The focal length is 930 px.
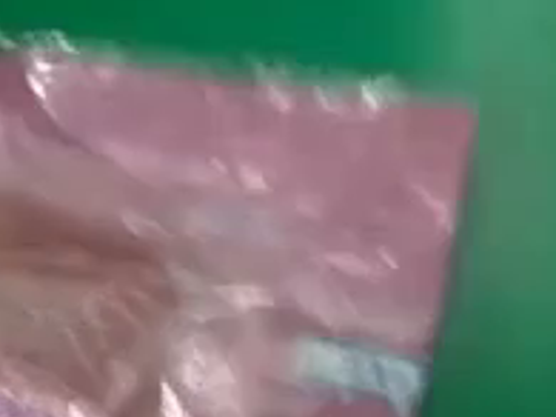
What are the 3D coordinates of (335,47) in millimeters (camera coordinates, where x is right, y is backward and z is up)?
(7, -128, 21)

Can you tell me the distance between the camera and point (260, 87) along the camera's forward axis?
12.6cm

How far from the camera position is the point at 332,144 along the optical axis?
122 mm

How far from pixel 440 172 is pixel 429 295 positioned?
16 mm

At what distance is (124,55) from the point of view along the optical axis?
13.3 cm

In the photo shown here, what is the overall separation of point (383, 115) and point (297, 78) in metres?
0.013

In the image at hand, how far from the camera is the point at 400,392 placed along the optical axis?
0.372 ft

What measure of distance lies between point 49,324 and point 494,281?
5.9 cm

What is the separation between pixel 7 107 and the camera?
0.435 feet

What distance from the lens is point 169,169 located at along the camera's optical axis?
12.5cm

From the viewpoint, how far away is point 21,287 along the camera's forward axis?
0.410 feet

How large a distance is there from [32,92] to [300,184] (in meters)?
0.042

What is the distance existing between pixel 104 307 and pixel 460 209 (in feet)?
0.158

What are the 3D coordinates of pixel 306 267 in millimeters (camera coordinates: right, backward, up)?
(3, -118, -8)

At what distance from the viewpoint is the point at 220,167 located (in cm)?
12.3

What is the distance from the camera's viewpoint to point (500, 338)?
11.5 cm

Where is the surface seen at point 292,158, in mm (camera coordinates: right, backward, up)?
(2, -122, 6)

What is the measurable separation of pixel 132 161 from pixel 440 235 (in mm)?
42
